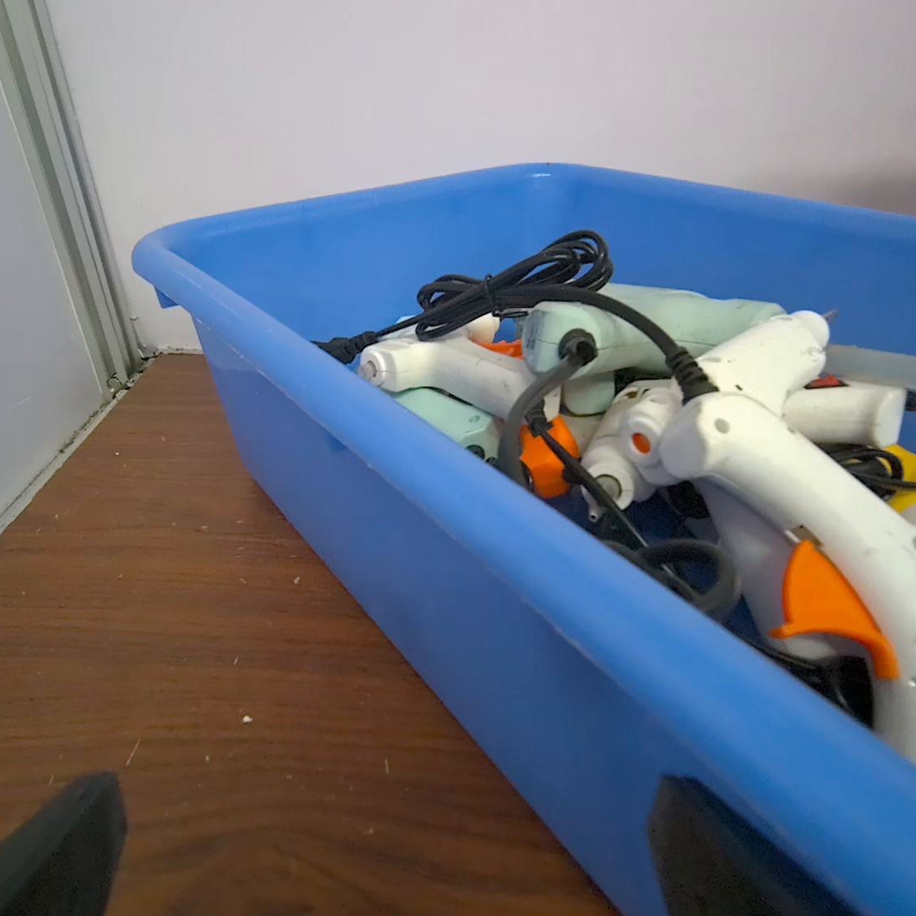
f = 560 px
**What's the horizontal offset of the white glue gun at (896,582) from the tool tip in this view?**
Probably 5.3 inches right.

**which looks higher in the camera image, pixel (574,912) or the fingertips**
The fingertips are higher in the camera image.

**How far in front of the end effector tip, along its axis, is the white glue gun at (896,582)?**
About 2.1 inches along the axis.

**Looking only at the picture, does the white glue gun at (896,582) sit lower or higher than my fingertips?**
In the picture, the white glue gun at (896,582) appears higher than the fingertips.

